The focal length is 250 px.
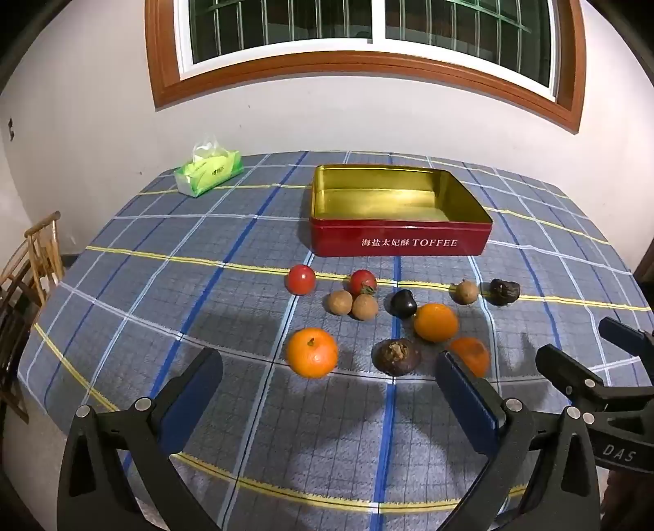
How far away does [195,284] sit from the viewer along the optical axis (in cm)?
27.4

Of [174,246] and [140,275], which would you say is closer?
[140,275]

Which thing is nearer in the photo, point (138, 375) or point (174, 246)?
point (138, 375)

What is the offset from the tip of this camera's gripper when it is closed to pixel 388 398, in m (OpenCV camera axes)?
(0.048, 0.063, 0.050)

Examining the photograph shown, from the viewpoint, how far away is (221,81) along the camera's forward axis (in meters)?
0.541

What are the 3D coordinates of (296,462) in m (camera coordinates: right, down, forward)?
(-0.023, 0.137, 0.146)

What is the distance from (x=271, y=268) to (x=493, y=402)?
0.857ft

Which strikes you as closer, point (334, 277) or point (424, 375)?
point (424, 375)

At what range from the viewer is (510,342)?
204 mm

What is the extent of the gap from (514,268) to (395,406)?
0.830 feet

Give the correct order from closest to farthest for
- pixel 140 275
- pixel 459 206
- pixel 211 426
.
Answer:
pixel 211 426, pixel 140 275, pixel 459 206

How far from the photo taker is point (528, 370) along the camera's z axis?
17.9 centimetres

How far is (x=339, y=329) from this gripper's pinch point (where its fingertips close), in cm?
10.1

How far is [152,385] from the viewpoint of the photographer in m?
0.182

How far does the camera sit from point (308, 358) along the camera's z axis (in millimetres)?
180

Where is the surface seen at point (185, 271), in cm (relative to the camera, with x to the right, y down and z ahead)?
(-18.6, -0.6, 29.1)

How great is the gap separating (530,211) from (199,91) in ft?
3.173

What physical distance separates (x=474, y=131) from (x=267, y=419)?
86.2 cm

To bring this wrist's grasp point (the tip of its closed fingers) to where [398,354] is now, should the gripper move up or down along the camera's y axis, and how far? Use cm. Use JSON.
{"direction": "down", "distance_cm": 2.7}

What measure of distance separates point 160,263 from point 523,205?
0.694m

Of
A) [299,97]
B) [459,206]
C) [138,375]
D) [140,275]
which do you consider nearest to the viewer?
[138,375]

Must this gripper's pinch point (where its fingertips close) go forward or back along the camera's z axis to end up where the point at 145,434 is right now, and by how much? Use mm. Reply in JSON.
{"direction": "back", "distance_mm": 83}

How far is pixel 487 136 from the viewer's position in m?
0.589

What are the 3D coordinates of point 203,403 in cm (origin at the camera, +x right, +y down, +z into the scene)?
(-4.9, 5.0, 8.1)

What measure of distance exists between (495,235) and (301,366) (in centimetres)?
34.6

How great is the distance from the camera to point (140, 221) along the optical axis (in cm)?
40.5

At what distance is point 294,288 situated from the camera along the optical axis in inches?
9.75
